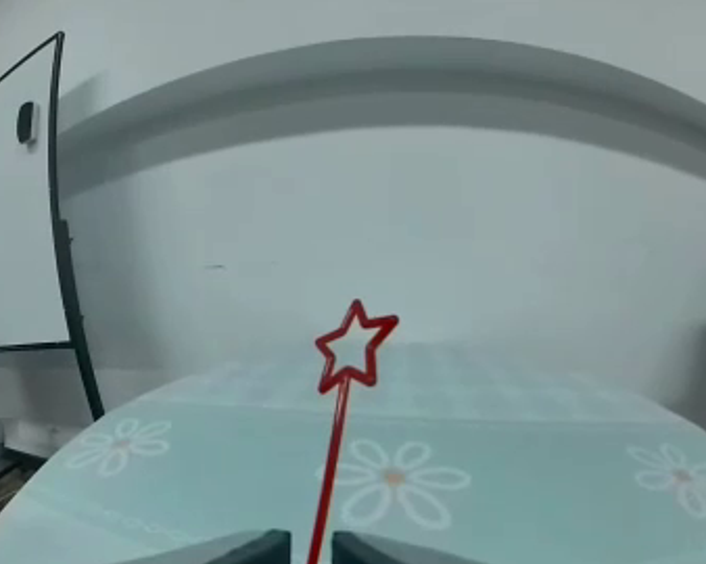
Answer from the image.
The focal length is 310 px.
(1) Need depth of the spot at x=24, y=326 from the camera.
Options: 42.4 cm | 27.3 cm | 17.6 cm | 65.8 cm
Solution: 65.8 cm
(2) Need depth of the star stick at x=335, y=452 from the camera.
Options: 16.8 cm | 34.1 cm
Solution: 34.1 cm
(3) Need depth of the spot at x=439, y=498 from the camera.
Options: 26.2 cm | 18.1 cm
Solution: 26.2 cm
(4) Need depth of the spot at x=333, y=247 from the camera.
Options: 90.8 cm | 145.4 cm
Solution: 90.8 cm
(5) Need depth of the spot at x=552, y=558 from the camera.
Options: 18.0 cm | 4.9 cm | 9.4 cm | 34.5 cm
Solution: 18.0 cm
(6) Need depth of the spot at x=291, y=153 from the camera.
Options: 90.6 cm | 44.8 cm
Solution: 90.6 cm
